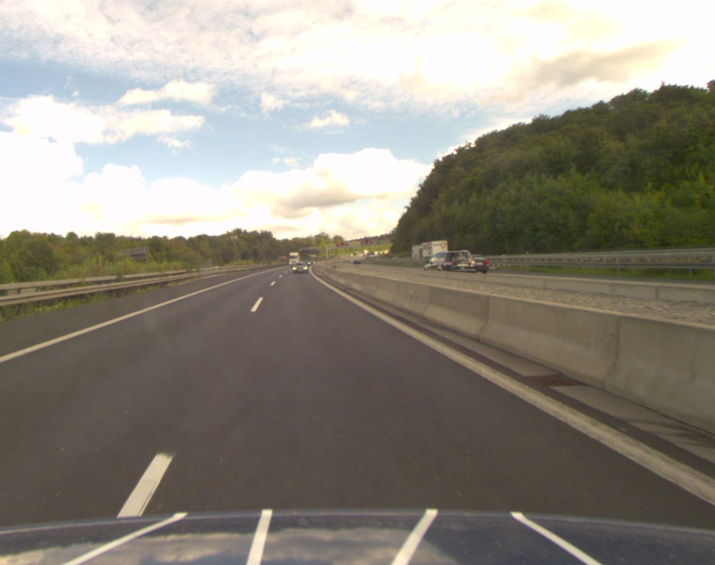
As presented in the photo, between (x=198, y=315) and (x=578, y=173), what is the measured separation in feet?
263

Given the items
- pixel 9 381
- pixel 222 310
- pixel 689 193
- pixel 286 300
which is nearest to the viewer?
pixel 9 381

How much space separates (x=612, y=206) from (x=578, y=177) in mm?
15379

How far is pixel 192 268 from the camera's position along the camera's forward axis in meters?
45.1

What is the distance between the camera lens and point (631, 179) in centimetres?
8592

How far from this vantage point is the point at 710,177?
75.0 meters

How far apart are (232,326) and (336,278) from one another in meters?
24.7

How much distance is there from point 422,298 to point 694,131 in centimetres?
8403

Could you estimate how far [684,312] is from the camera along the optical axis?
27.6 feet

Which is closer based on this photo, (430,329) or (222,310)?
(430,329)

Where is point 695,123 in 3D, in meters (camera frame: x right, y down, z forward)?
(48.21, -23.69, 82.41)

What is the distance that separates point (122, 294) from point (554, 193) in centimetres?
7471

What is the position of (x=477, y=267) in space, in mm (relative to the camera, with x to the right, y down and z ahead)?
(5260, -728, 24541)

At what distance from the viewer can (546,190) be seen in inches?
3392

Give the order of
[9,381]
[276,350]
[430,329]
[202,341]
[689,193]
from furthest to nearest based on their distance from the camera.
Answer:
[689,193]
[430,329]
[202,341]
[276,350]
[9,381]

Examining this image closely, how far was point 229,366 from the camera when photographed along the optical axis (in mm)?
7765

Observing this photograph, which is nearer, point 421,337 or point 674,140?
point 421,337

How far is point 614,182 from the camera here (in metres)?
84.5

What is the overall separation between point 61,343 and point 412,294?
366 inches

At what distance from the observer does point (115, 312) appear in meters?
16.1

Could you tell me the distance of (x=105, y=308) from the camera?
17.8 metres

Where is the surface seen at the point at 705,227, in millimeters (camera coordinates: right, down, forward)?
(39397, -6597, 66109)

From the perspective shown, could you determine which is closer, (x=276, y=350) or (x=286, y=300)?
(x=276, y=350)
